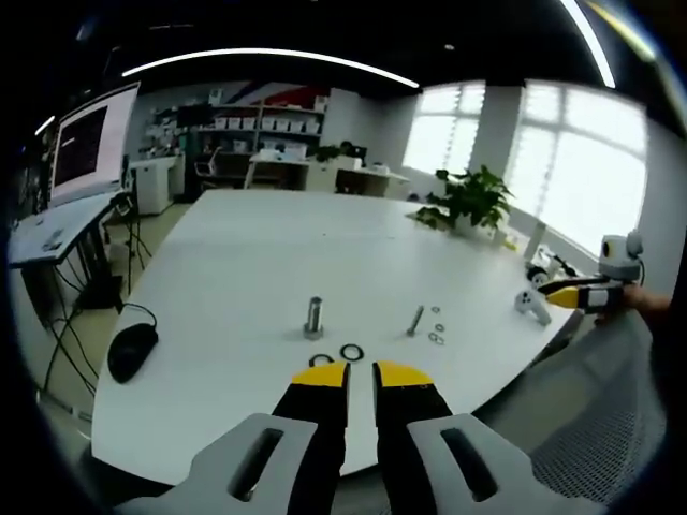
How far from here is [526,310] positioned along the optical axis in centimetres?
48.7

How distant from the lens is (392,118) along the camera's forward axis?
466.2 cm

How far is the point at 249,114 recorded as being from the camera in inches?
159.13

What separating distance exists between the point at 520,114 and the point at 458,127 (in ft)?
3.980

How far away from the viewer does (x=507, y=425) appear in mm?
207

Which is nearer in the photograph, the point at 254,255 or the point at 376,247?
the point at 254,255

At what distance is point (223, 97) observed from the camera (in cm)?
358.0

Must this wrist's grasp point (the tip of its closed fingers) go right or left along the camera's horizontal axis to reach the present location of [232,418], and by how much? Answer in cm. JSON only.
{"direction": "left", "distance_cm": 13.8}

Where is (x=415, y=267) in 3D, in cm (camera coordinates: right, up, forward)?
(16.0, -1.8, 61.0)

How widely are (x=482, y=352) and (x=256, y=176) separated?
16.546 feet

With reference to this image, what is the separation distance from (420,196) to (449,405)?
402.5 centimetres

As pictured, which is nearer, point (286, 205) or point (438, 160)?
point (286, 205)

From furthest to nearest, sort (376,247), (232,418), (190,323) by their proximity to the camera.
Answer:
(376,247)
(190,323)
(232,418)

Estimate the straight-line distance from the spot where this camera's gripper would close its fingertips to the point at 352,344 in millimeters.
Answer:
217

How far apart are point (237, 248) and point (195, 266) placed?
0.125 m

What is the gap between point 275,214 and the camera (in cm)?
76.9

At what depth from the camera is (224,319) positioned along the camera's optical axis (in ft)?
1.016

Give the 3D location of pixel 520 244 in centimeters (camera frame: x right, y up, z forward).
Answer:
(110.3, 11.7, 125.4)

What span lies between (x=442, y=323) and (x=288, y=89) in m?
5.980

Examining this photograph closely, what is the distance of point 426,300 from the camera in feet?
1.556

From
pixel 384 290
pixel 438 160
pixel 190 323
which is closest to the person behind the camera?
pixel 190 323

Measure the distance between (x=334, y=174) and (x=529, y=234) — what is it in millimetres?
2620

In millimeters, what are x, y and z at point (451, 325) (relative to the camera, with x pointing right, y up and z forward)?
(186, -128, 411)

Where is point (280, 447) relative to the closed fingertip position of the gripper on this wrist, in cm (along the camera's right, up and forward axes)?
(-1.8, 0.1, -8.2)

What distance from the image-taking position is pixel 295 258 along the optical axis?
0.526 metres

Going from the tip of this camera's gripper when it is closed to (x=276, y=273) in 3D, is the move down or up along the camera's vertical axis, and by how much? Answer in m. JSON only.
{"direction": "up", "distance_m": 0.026}

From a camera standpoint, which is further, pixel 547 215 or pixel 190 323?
pixel 547 215
